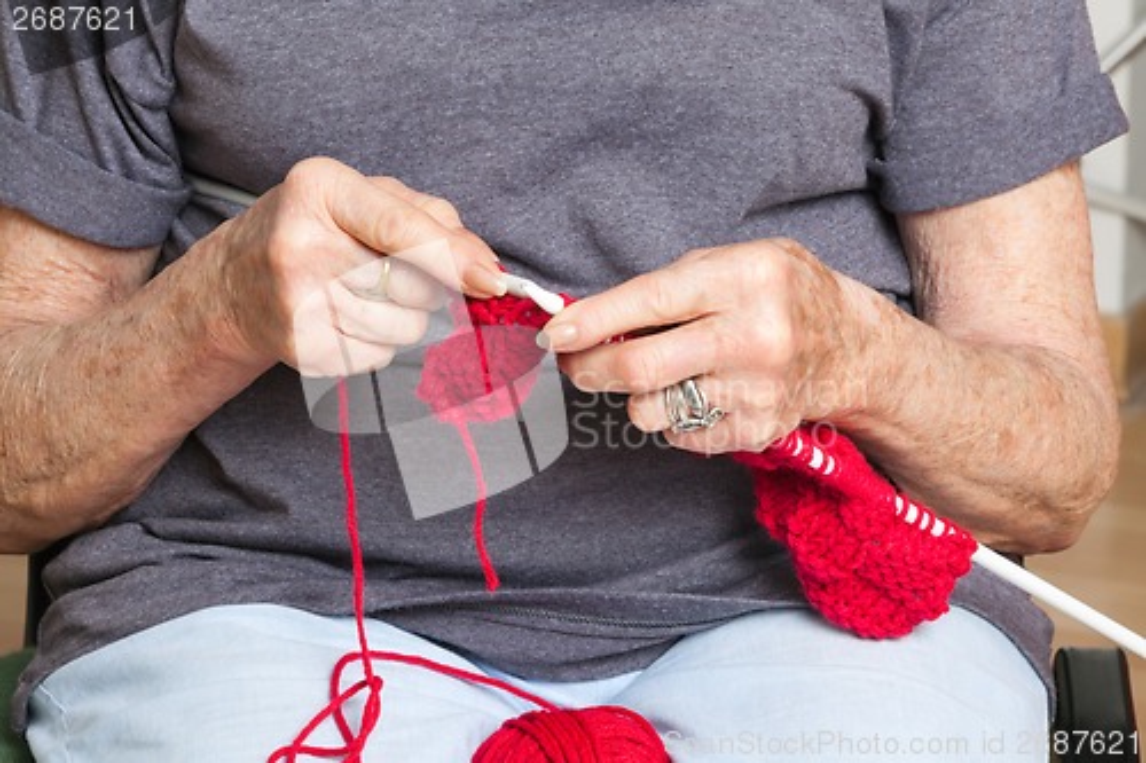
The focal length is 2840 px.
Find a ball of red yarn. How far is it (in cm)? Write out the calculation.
Pixel: (574, 738)
Edges: (475, 752), (658, 736)
Span in pixels = sqrt((658 - 475)^2 + (752 - 736)^2) = 184 px
Actual span ≈ 9.0 cm
Depth = focal length * actual span / span in pixels = 2840 * 9.0 / 184 = 138.9 cm
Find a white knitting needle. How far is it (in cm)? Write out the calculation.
Pixel: (514, 280)
Edges: (189, 179), (564, 303)
Span in pixels = sqrt((564 - 189)^2 + (303 - 179)^2) = 395 px
Actual span ≈ 18.2 cm
Depth = focal length * actual span / span in pixels = 2840 * 18.2 / 395 = 130.9 cm
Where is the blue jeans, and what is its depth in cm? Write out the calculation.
Pixel: (448, 716)
Edges: (35, 695), (1046, 702)
Span in pixels = sqrt((1046 - 35)^2 + (702 - 695)^2) = 1011 px
Actual span ≈ 50.9 cm
Depth = focal length * actual span / span in pixels = 2840 * 50.9 / 1011 = 143.0 cm
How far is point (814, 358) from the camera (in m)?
1.354
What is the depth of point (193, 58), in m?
1.467
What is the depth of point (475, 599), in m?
1.486
